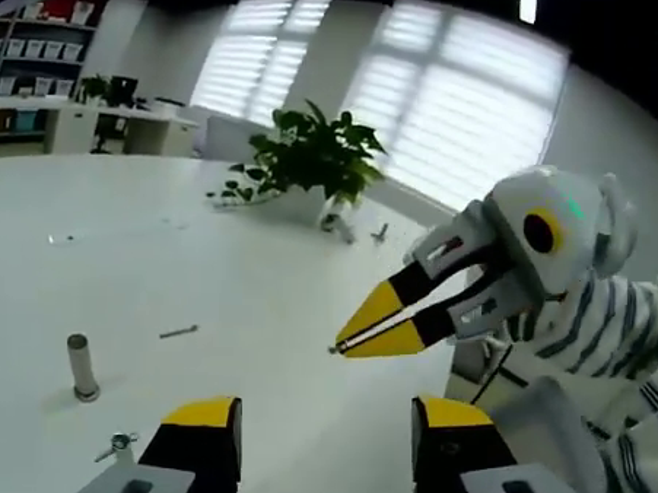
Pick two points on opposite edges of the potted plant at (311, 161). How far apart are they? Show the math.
Actual span ≈ 36.7 cm
Edge pixels: (254, 149), (380, 177)
Apparent span = sqrt((380 - 254)^2 + (177 - 149)^2) = 129 px
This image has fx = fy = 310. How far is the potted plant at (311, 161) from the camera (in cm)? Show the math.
Depth = focal length * actual span / apparent span = 310 * 36.7 / 129 = 88.2 cm
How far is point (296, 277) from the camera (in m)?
0.588
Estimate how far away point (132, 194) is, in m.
0.627
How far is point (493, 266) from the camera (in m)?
0.183
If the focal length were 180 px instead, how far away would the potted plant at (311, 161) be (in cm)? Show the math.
Depth = focal length * actual span / apparent span = 180 * 36.7 / 129 = 51.2 cm
